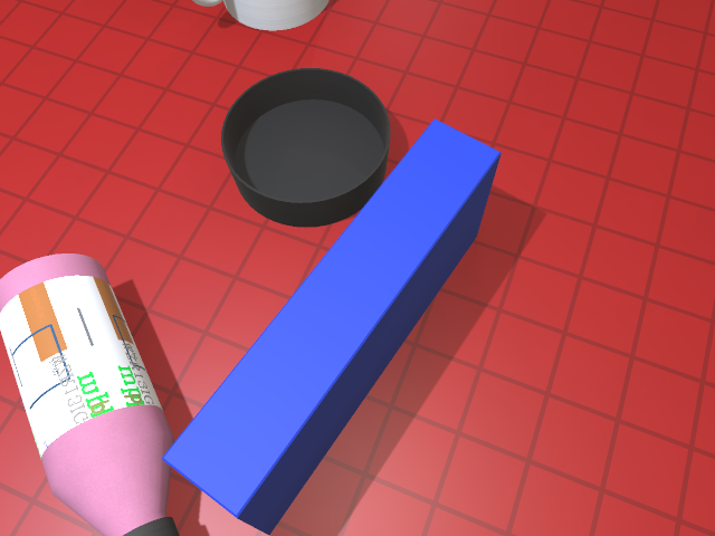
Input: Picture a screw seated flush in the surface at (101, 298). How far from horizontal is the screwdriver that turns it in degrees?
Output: around 30°
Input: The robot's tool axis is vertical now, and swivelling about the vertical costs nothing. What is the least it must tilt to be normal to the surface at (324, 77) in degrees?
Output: around 87°
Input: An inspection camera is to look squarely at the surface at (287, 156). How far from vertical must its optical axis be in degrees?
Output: around 0°
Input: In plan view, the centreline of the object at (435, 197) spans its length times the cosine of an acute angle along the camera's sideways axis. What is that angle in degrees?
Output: around 55°
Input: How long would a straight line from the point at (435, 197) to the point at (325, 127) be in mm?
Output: around 150mm
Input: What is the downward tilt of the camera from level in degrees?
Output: around 63°
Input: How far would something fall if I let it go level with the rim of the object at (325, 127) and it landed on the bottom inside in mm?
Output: around 27mm
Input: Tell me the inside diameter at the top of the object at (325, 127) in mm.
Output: around 102mm
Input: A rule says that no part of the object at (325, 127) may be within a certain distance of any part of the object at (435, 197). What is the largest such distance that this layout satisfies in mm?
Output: around 29mm
